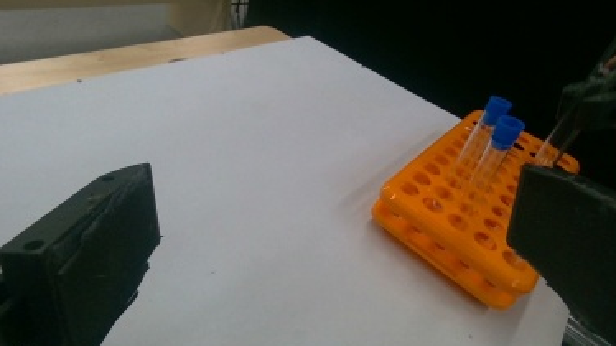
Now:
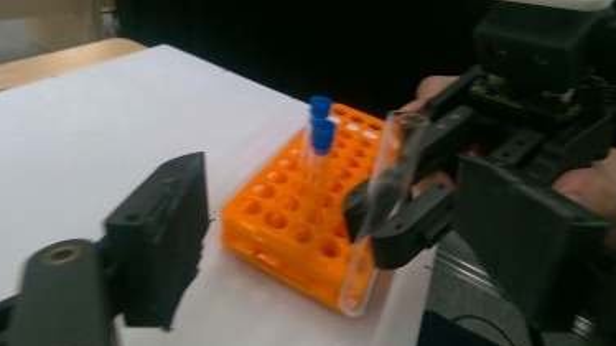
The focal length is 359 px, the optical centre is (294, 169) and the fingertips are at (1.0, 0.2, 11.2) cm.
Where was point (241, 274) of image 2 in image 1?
[387, 248]
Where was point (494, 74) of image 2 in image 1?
out of view
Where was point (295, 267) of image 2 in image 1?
[449, 251]
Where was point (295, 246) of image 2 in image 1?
[453, 231]
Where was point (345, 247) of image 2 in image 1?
[501, 243]
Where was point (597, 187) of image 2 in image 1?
out of view
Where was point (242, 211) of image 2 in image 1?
[401, 190]
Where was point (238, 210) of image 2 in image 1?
[397, 188]
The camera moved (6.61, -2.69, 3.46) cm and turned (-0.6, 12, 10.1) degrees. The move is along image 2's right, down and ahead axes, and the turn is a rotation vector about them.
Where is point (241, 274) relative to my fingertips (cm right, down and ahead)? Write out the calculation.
Same point in image 1: (387, 248)
Lens distortion: small
With the camera's turn undone = (387, 248) rotated by (0.6, -12, -10.1) degrees = (322, 231)
Parallax in x = 322 - 241 = 81 px
Pixels from centre = 322 - 294 = 28 px
Depth = (focal length * move right - pixels from centre * move ahead) / parallax = (359 * 6.61 - 28 * 3.46) / 81 = (2372.99 - 96.88) / 81 = 2276.11 / 81 = 28.1 cm
Right of the camera = (x - centre x) * depth / focal length = (241 - 294) * 28.1 / 359 = -4.1 cm
Down from the camera = (y - centre y) * depth / focal length = (274 - 169) * 28.1 / 359 = 8.2 cm
From the fingertips = (right, down, depth) - fingertips = (-4.1, 8.2, 28.1) - (1.0, 0.2, 11.2) = (-5.1, 8.0, 16.9) cm
Between the fingers? no
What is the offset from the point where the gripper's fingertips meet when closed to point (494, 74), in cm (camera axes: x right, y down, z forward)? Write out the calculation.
Same point in image 1: out of view, so can't triangulate
Estimated depth ≈ 17.3 cm
Right of the camera = (x - centre x) * depth / focal length = (494 - 294) * 17.3 / 359 = 9.6 cm
Down from the camera = (y - centre y) * depth / focal length = (74 - 169) * 17.3 / 359 = -4.6 cm
From the fingertips = (right, down, depth) - fingertips = (9.6, -4.6, 17.3) - (1.0, 0.2, 11.2) = (8.6, -4.8, 6.1) cm
Between the fingers? no
